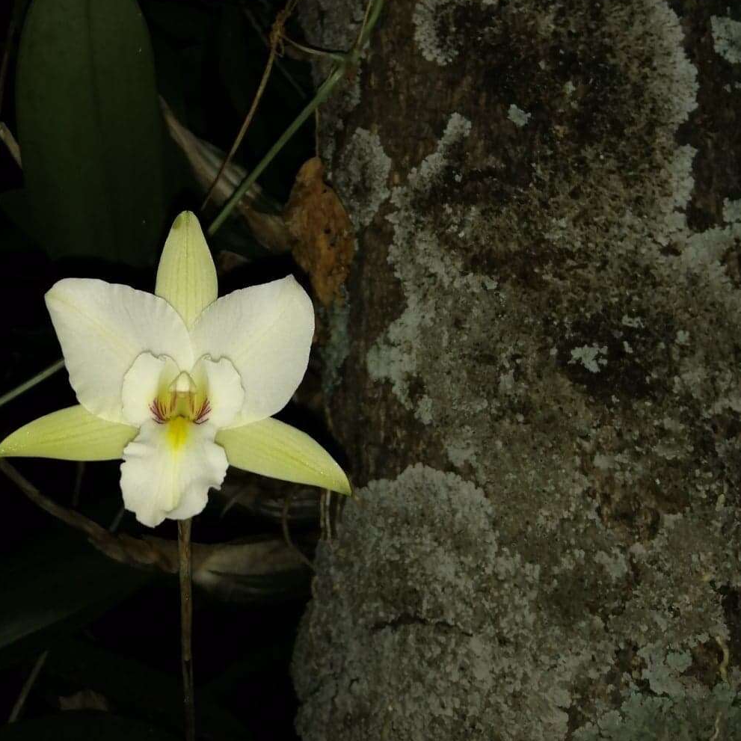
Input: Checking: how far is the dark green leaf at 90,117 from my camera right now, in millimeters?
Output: about 319 mm
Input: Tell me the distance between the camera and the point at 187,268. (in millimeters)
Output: about 304 mm
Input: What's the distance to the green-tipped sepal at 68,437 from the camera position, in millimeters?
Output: about 297 mm
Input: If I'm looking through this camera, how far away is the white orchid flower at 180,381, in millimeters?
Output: about 300 mm
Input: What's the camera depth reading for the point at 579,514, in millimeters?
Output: about 283 mm
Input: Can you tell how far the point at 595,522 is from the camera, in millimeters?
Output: about 281 mm
